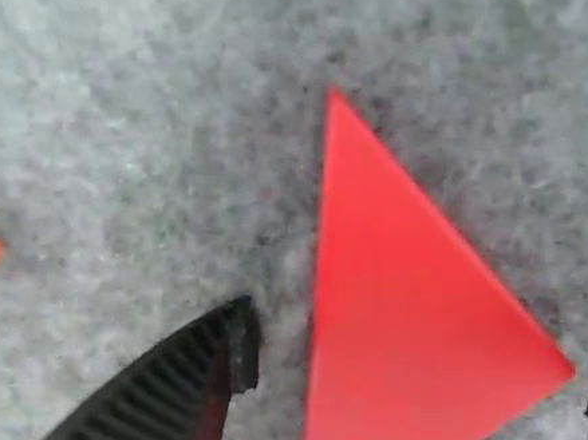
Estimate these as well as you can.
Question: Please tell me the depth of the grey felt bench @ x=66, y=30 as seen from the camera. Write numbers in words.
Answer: ninety-eight millimetres

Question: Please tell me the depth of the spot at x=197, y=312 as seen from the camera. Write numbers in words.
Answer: one hundred seventeen millimetres

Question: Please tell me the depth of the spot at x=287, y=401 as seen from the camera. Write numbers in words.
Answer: one hundred twenty-three millimetres

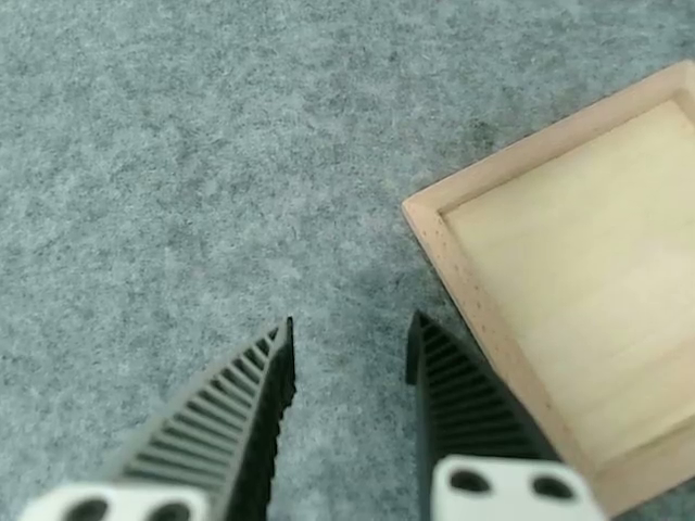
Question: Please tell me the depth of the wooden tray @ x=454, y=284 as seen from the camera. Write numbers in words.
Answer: one hundred seventy-three millimetres

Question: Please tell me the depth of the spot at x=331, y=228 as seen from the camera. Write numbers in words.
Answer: one hundred eighty-nine millimetres

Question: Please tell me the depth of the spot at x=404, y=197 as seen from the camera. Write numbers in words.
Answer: one hundred eighty-nine millimetres

